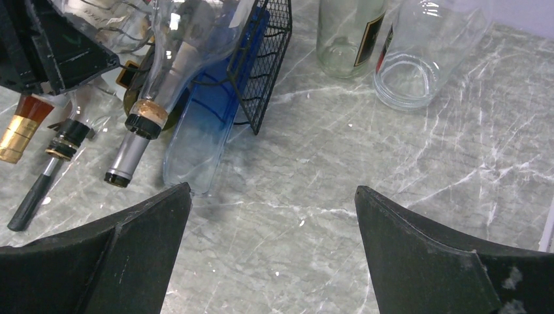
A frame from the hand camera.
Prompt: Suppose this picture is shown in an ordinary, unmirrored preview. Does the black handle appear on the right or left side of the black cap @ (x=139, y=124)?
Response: left

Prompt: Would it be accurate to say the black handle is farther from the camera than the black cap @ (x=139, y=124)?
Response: yes

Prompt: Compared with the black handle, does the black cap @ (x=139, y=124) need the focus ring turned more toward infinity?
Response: no

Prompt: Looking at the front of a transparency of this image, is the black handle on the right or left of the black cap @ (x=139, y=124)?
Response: left

